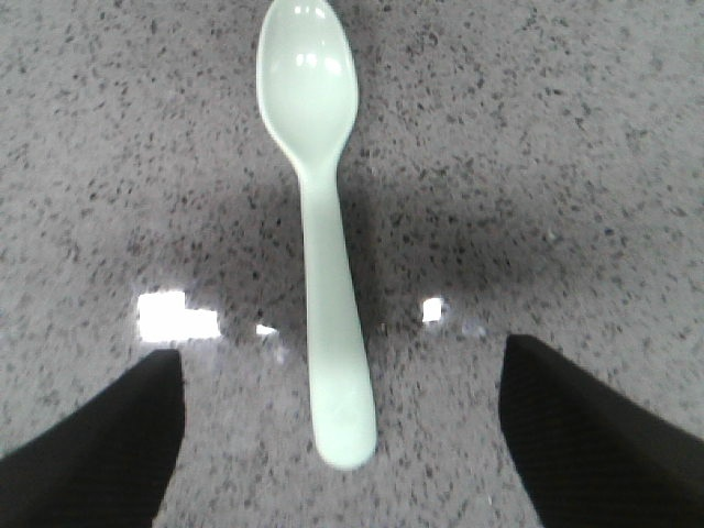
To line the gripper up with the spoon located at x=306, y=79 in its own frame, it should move 0.4 in left and 2.2 in up.
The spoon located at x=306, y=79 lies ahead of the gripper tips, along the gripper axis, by 3.1 in.
